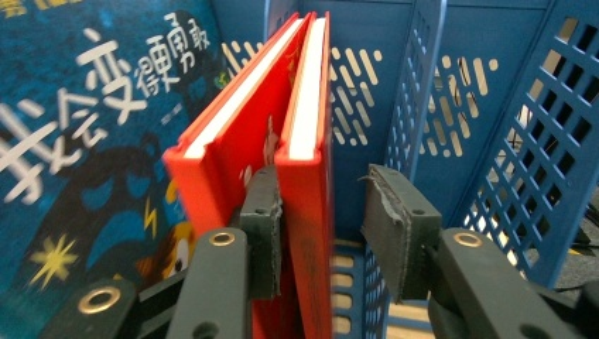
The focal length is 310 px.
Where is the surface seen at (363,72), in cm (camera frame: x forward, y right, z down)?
(24.2, 5.2, -7.6)

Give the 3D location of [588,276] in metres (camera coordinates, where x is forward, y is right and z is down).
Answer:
(1.008, 0.958, 0.352)

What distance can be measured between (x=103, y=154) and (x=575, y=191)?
0.228m

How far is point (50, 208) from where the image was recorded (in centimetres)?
11.1

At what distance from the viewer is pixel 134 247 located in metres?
0.152

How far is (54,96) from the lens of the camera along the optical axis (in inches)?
4.44

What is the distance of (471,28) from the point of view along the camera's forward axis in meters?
0.207

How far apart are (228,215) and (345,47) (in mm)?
196

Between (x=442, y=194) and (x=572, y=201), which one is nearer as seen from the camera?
(x=572, y=201)

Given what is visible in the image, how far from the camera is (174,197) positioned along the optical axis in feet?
0.605

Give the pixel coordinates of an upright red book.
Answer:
[307, 106]

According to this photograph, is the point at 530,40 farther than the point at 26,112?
Yes

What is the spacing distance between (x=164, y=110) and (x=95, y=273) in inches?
3.57

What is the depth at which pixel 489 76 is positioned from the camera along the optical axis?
223 mm

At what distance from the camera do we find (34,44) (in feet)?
0.349

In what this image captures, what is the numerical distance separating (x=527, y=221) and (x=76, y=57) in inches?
10.02

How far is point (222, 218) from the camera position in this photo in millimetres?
73

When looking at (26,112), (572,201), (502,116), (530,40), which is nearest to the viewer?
(26,112)
